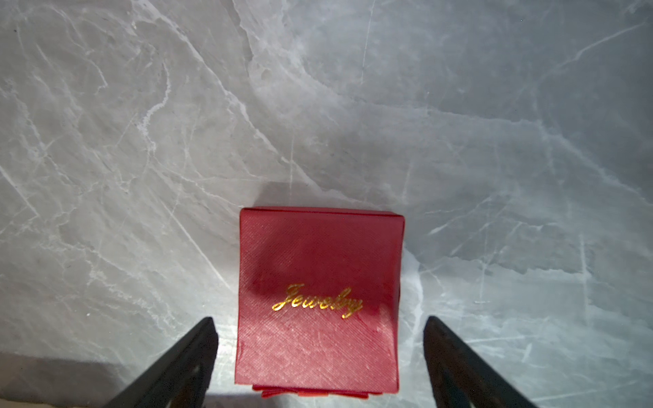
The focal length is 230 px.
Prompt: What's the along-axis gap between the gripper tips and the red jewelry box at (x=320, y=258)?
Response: about 2.9 cm

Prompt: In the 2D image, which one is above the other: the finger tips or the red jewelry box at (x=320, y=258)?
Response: the red jewelry box at (x=320, y=258)

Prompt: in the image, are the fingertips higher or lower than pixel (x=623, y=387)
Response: higher

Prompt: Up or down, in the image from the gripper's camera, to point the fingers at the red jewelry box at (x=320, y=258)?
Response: up

